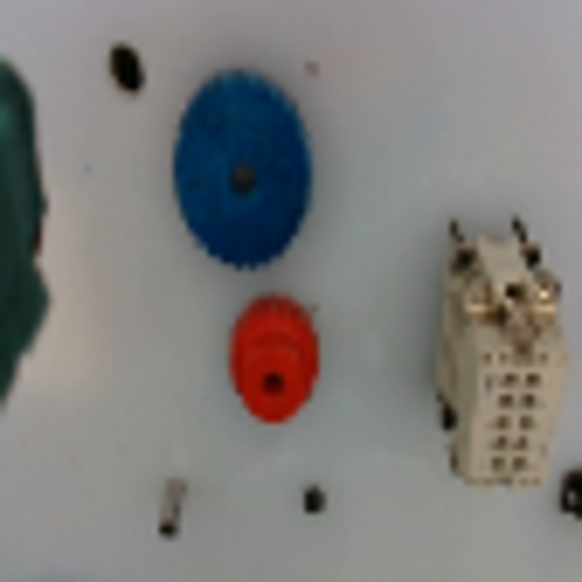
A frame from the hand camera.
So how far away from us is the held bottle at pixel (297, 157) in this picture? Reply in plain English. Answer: The camera can't see the held bottle from here.
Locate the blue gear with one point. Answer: (245, 162)
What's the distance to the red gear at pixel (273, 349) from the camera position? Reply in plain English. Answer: Relative to the camera, the red gear at pixel (273, 349) sits at a depth of 13 in.
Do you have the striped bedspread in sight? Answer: No
